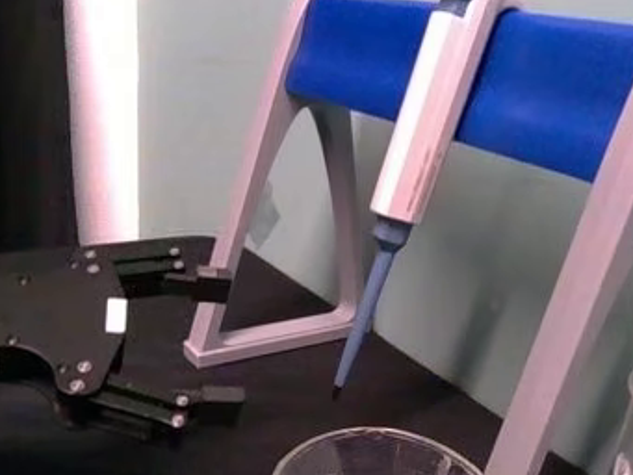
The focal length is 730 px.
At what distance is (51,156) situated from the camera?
985mm

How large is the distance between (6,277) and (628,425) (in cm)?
28.7

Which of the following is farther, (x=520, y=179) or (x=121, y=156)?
(x=121, y=156)

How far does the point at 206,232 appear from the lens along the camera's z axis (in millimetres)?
896

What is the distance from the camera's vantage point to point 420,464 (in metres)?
0.156

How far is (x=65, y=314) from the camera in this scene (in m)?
0.316

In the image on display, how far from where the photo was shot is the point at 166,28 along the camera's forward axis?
923 millimetres

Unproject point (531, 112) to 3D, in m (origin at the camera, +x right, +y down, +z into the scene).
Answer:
(0.102, -0.059, 0.350)

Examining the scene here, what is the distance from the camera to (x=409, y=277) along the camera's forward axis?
1.958 feet

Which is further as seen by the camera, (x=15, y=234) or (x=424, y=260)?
(x=15, y=234)

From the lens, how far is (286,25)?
1.687ft

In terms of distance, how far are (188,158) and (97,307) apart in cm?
60.4

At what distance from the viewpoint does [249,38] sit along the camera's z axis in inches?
29.99

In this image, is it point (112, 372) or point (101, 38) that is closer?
point (112, 372)

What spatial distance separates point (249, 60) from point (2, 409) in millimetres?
439

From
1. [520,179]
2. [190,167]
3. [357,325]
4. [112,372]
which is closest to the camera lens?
[112,372]

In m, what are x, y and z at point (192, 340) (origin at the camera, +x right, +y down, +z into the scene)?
(-0.094, 0.079, 0.553)

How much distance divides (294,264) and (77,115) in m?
0.427

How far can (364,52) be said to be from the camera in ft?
1.487

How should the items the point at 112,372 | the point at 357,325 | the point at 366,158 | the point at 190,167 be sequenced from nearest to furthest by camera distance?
the point at 112,372, the point at 357,325, the point at 366,158, the point at 190,167

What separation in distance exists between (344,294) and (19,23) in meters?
0.578

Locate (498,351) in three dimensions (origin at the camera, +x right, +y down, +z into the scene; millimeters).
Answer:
(132, 83, 521)

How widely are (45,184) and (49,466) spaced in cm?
64.9
